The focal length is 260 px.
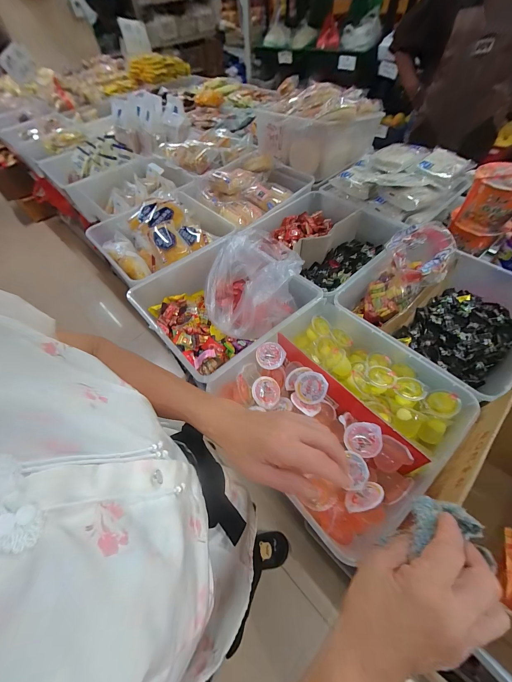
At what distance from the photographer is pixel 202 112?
3.756 ft

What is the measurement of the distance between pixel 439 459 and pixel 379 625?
8.67 inches

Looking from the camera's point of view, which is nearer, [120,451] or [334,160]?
[120,451]

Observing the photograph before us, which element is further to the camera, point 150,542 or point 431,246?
point 431,246

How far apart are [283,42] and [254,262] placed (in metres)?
2.01

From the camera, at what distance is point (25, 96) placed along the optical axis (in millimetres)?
1346

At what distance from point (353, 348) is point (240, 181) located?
2.027 ft

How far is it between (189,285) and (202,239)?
0.14 meters

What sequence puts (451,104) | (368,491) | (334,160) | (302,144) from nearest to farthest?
(368,491), (302,144), (334,160), (451,104)

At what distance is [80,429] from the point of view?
215 mm

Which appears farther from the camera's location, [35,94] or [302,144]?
[35,94]

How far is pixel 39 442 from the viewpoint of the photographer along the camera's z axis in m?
0.19

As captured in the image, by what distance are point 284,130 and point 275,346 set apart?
0.66m

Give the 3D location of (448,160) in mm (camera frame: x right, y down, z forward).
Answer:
(466, -438, 641)

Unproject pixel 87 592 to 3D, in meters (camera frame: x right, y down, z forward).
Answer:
(-0.097, 0.144, 0.151)

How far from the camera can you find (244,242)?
0.60 metres

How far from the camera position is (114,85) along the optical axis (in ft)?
4.08

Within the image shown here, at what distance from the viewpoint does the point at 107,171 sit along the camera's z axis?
0.90 metres

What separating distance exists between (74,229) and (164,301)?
206.5 centimetres

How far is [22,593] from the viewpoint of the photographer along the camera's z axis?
13.6 cm

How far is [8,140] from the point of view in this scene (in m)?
1.12

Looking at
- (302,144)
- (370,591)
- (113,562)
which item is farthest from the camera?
(302,144)

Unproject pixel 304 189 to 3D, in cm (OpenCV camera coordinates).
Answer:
(13.6, -42.6, 74.1)
